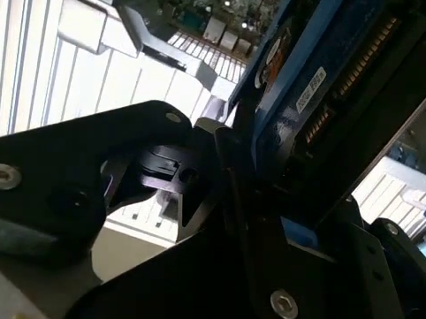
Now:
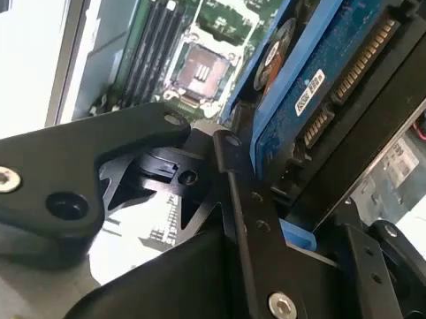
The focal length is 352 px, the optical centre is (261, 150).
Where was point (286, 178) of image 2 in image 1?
moved
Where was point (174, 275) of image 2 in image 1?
on the gripper
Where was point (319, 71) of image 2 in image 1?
moved
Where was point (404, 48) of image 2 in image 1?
moved
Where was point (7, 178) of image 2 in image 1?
on the gripper
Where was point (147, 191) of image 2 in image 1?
on the gripper
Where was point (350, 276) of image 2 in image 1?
on the gripper
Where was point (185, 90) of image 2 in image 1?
out of view
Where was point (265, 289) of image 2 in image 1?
on the gripper
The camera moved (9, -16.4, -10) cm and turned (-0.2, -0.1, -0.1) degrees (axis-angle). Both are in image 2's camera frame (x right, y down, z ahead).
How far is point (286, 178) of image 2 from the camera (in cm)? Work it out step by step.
In image 1: it moved, so can't triangulate
Depth ≈ 10.9 cm
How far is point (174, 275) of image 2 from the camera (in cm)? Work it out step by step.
In image 1: it moves with the camera, so can't triangulate
Depth ≈ 7.0 cm
